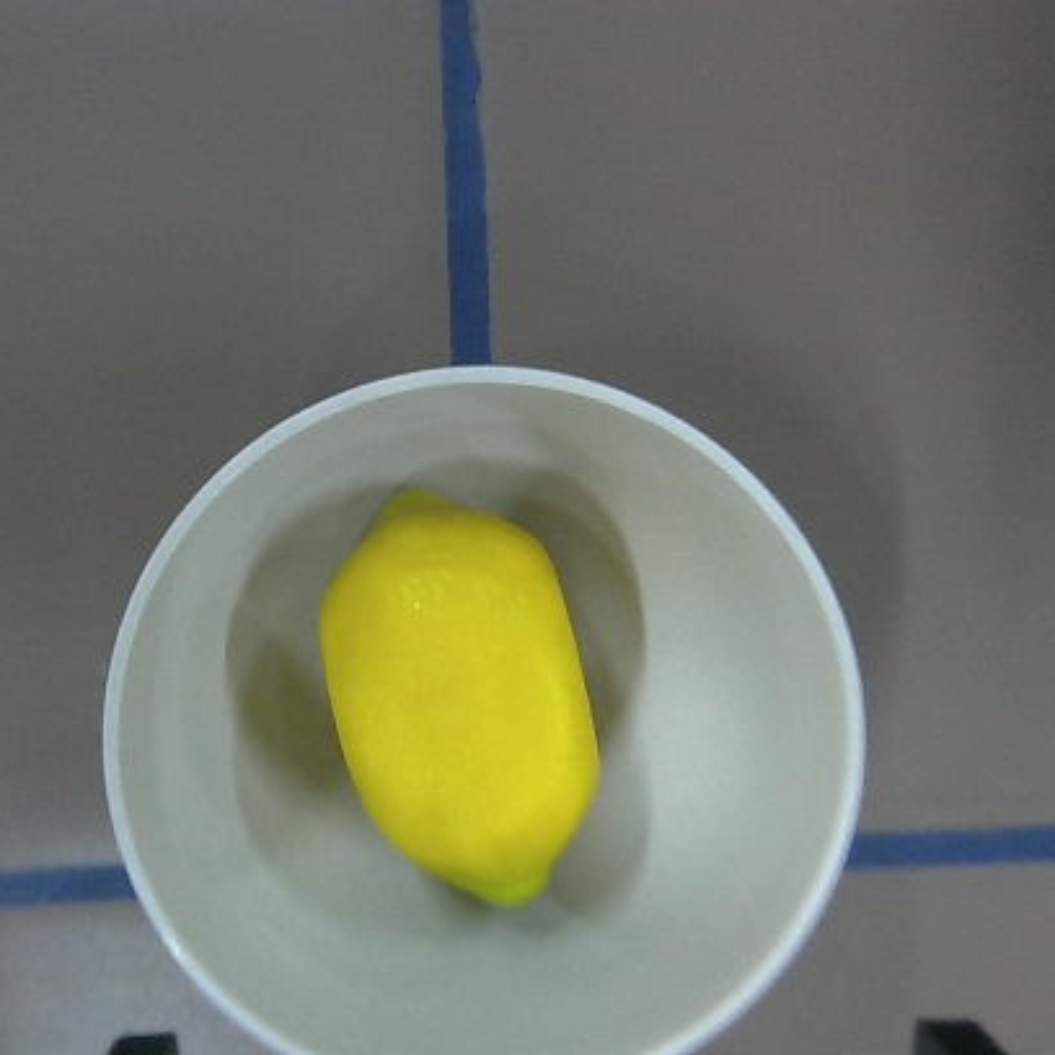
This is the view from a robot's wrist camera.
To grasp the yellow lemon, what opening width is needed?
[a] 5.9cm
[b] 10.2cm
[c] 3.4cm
[a] 5.9cm
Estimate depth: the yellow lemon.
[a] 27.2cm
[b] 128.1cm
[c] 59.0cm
[a] 27.2cm
